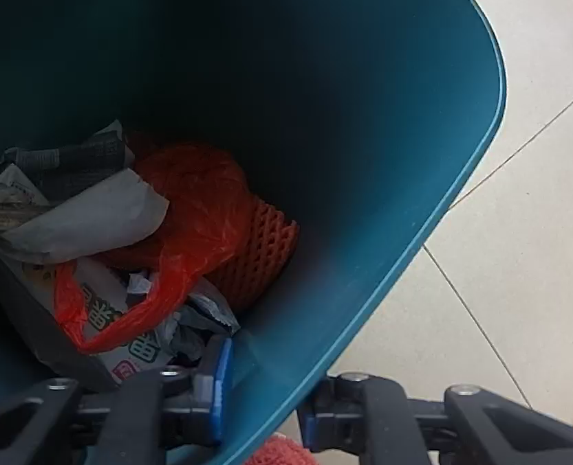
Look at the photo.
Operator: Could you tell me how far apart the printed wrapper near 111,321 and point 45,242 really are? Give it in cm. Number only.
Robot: 6.1
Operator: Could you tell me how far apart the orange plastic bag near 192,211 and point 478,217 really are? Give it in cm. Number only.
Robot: 30.8
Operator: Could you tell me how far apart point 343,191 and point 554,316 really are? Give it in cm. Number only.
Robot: 34.7
